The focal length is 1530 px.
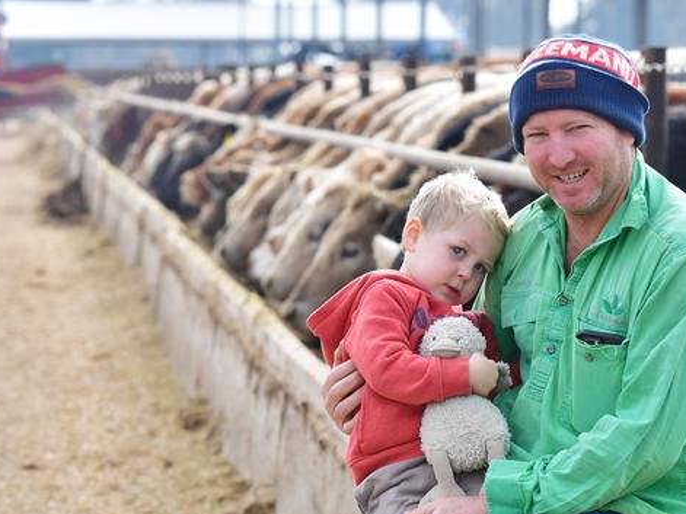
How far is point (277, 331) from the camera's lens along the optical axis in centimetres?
639

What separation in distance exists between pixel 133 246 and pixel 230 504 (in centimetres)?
731

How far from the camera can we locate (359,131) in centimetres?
1176

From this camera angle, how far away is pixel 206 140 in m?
15.7

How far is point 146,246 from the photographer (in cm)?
1217

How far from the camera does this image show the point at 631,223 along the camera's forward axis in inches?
116

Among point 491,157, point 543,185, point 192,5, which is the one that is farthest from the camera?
point 192,5

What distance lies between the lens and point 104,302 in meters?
11.8

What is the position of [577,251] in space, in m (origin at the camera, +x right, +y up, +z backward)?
(0.49, 0.01, -3.19)

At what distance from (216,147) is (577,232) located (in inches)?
487

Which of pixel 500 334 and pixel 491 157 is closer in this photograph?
pixel 500 334

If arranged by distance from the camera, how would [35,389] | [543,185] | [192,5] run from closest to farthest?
[543,185], [35,389], [192,5]

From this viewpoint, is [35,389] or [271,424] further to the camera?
[35,389]

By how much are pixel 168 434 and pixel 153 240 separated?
4.43m

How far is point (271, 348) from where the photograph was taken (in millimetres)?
6292

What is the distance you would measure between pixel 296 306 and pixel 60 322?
11.8 feet

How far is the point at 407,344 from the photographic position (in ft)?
10.7

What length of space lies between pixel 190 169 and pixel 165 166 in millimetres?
1004

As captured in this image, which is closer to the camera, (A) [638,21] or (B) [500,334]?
(B) [500,334]

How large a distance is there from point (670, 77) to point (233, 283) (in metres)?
4.12

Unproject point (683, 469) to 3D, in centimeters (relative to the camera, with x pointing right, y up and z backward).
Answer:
(64, -40, -289)

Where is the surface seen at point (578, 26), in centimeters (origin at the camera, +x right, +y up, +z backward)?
(331, 323, -2146)

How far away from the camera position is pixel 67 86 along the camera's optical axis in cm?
4902
